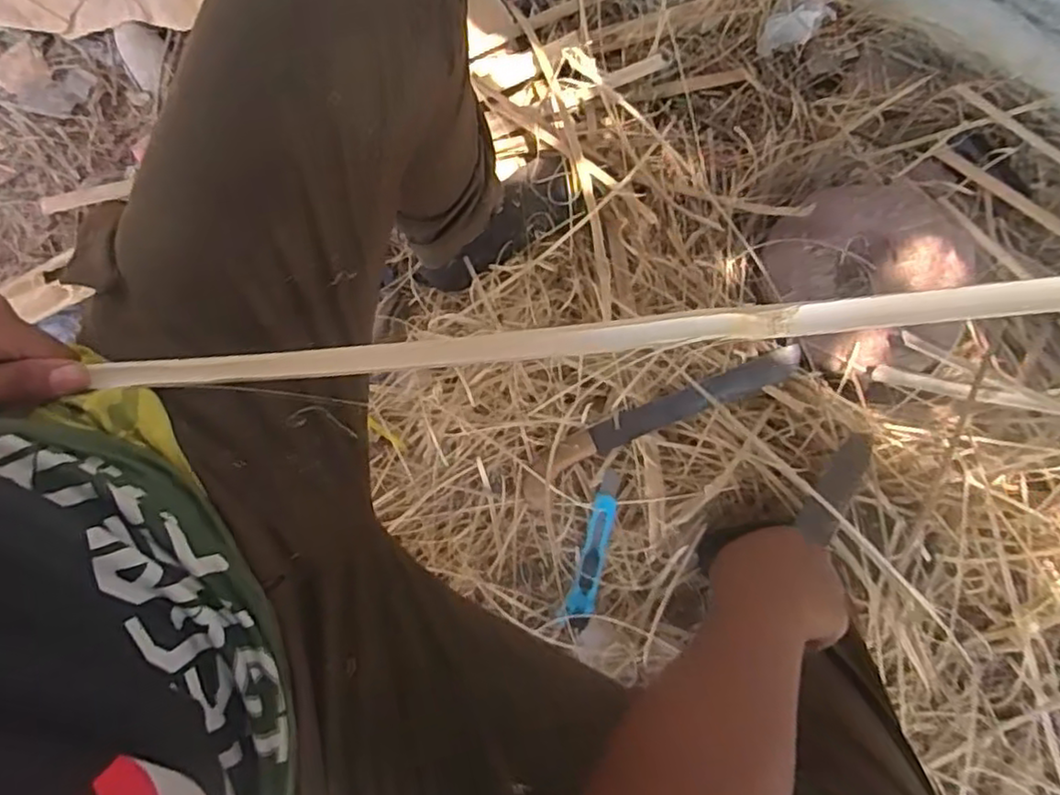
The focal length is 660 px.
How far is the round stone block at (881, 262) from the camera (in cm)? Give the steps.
Opposite edges: (764, 275), (976, 275)
Physical size ≈ 22.7 cm
Apparent size = 976 − 764 = 212 px
Depth = focal length × physical size ÷ apparent size = 660 × 22.7 ÷ 212 = 70.7 cm
